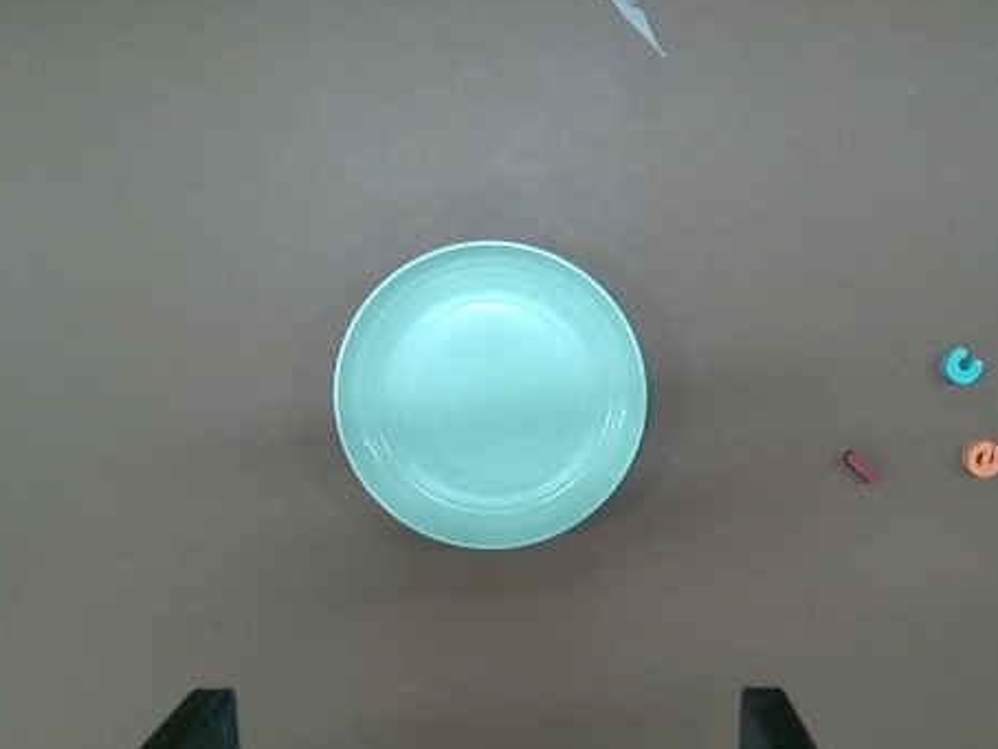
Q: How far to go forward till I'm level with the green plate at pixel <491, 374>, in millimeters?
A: 397 mm
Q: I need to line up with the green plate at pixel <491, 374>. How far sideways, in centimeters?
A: left 2.6 cm
